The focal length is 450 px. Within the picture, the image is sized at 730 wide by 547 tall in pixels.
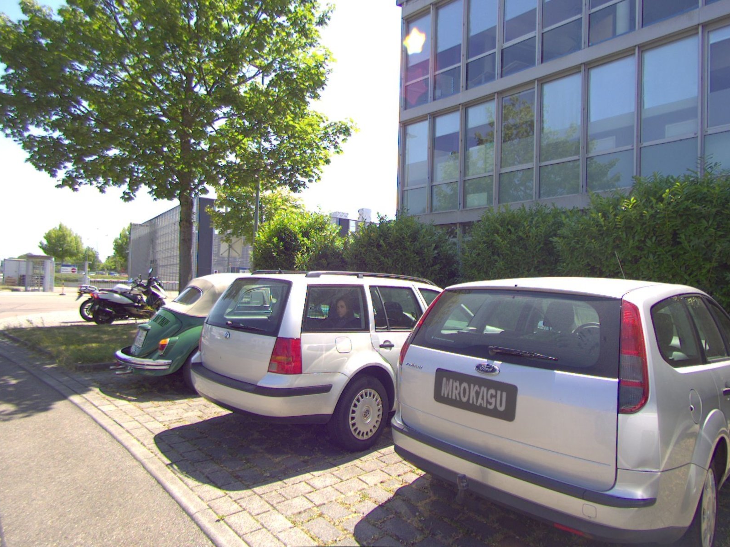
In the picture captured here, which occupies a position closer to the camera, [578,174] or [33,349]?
[33,349]

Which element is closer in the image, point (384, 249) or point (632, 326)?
point (632, 326)

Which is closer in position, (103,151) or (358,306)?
(358,306)

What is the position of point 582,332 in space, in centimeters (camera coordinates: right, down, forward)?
(123, 33, 259)

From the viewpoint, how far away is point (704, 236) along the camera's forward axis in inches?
260

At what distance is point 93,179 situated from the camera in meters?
10.0

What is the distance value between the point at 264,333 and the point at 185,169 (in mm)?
7340

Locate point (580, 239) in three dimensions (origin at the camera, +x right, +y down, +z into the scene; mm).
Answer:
(3611, -555, 7690)

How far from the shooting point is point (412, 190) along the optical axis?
15.6m

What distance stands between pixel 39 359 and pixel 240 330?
510 cm

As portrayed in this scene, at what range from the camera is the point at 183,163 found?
8823mm

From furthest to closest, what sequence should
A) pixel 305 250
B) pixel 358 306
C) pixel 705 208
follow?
pixel 305 250 > pixel 705 208 > pixel 358 306

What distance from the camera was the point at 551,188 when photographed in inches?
486

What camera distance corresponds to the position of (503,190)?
13294mm

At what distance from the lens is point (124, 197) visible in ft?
37.4

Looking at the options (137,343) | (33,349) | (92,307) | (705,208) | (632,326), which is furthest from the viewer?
(92,307)

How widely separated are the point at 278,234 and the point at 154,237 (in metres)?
48.1

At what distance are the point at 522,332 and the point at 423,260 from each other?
7.45 metres

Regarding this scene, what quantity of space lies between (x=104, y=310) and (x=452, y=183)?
1061 centimetres

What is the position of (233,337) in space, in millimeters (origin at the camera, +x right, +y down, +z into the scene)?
(-1092, 509, 3677)

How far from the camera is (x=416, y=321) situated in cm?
313

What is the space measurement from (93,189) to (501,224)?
9171mm

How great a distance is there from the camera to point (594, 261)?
7607 mm
